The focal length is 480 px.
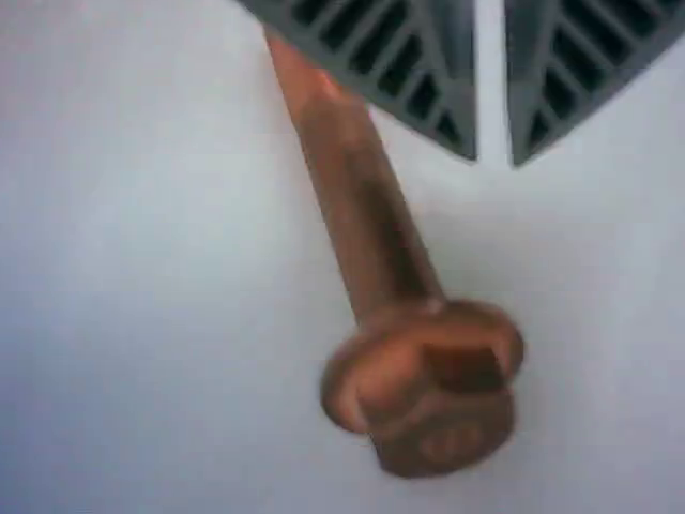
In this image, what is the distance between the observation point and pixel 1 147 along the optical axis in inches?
4.73

